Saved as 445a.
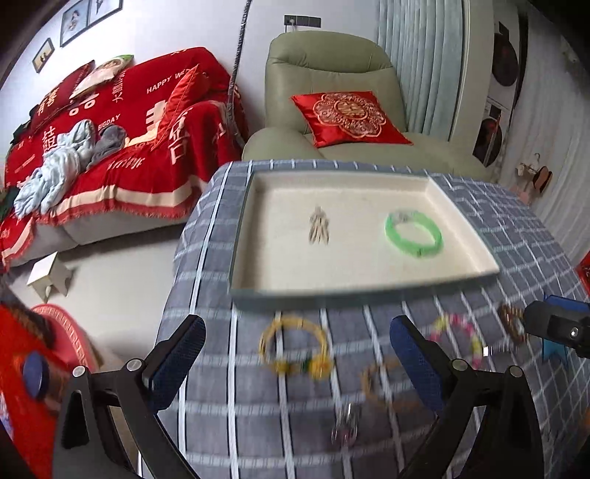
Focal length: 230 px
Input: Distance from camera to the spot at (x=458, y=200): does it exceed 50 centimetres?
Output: No.
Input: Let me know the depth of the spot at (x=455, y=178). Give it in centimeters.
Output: 41.1 centimetres.
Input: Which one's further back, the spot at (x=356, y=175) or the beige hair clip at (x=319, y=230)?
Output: The spot at (x=356, y=175).
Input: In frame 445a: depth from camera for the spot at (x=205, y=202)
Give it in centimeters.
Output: 31.9 centimetres.
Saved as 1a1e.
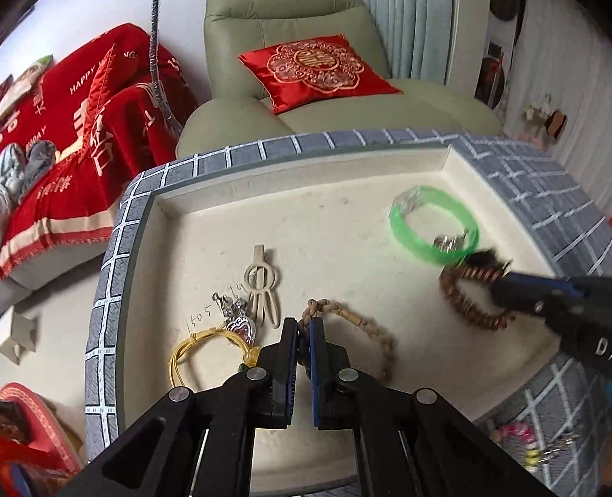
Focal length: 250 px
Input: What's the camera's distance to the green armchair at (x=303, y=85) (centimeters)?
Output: 60.5 centimetres.
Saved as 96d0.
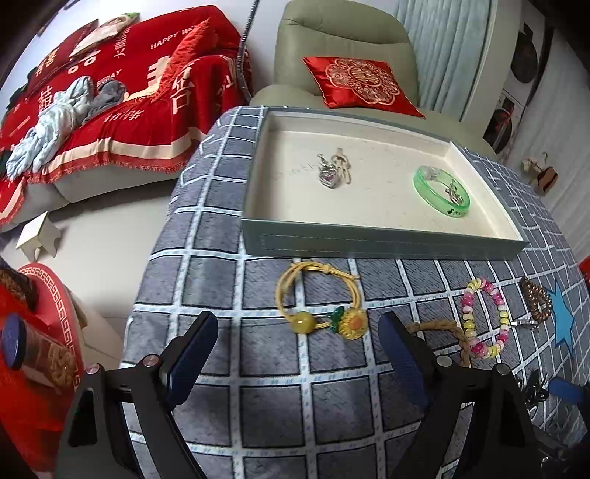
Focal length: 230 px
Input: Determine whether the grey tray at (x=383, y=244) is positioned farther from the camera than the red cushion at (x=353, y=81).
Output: No.
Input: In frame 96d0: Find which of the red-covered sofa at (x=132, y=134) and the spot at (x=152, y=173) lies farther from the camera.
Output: The spot at (x=152, y=173).
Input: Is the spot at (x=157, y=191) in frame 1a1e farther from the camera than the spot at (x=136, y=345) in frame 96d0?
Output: Yes.
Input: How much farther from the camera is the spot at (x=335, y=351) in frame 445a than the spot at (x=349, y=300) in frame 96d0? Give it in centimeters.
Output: 2.7 centimetres.
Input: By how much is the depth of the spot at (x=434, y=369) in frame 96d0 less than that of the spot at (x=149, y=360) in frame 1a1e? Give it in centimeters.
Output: 5.3 centimetres.
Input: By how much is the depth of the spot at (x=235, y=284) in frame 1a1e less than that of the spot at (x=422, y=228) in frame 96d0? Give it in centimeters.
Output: 2.6 centimetres.
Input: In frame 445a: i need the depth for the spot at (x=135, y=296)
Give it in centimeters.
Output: 82.5 centimetres.
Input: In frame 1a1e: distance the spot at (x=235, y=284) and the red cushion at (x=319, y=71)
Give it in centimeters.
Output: 72.8 centimetres.
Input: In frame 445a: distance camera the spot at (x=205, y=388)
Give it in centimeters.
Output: 14.2 centimetres.
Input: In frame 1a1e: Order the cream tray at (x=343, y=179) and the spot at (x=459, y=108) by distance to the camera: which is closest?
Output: The cream tray at (x=343, y=179).
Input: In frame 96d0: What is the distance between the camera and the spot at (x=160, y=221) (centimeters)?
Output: 88.2 centimetres.
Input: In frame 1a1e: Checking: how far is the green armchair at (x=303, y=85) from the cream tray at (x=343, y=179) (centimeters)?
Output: 55.8 centimetres.
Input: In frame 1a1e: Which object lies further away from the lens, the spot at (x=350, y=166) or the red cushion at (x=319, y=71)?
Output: The red cushion at (x=319, y=71).
